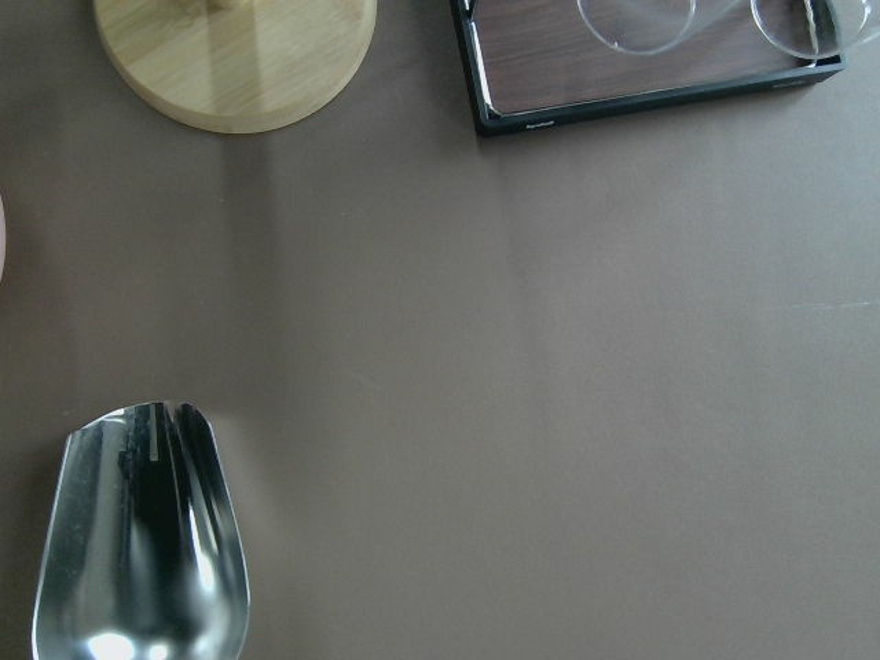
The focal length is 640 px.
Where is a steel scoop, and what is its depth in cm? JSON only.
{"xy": [138, 550], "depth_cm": 30.0}
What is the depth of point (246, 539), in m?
0.330
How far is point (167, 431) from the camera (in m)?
0.319
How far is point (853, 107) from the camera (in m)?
0.368
